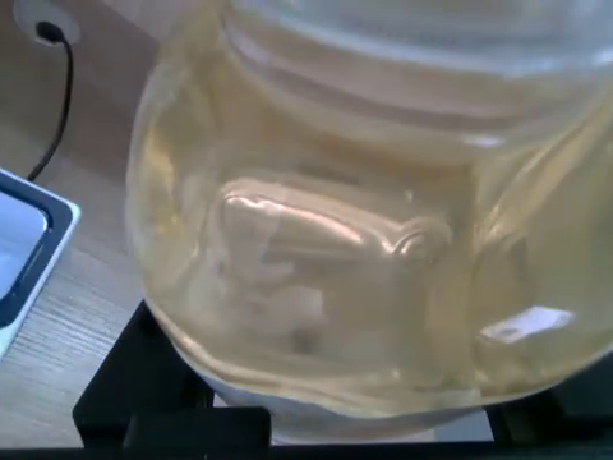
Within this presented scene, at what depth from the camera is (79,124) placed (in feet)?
1.245

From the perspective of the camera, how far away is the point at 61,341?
301 millimetres

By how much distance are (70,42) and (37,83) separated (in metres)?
0.069

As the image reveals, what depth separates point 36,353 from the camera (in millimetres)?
288

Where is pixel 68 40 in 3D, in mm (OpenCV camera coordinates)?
(-239, -191, 409)

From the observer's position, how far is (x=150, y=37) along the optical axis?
0.483 meters

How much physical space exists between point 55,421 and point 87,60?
0.335 m

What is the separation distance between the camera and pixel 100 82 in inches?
16.30

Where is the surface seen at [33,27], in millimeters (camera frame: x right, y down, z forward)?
(-262, -195, 390)

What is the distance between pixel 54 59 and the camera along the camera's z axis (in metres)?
0.391

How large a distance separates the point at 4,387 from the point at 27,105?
234 mm

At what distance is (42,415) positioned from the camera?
276 millimetres

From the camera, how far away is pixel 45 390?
28.2cm

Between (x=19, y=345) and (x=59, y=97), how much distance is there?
22.6cm
